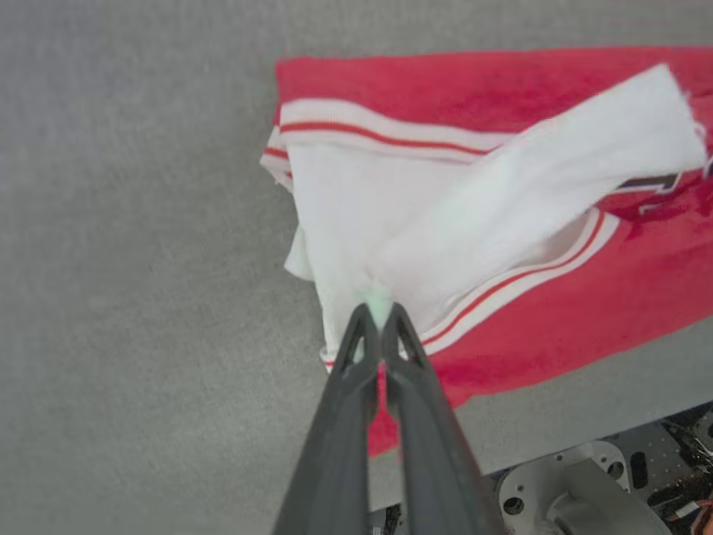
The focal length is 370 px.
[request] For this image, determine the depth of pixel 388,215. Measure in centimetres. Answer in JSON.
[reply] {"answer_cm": 17.1}
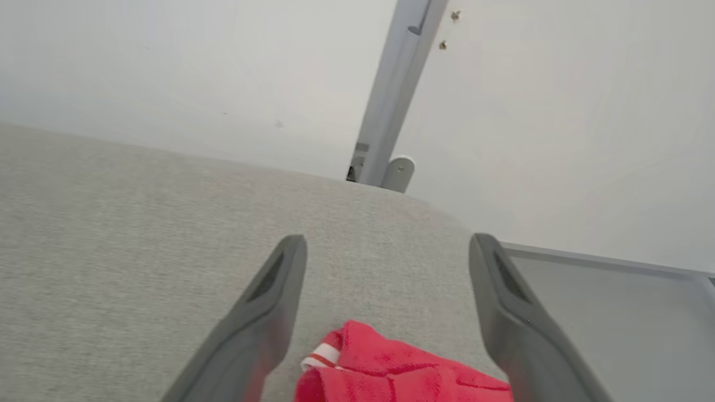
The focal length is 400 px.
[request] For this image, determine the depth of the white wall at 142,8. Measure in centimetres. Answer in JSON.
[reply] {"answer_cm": 41.2}
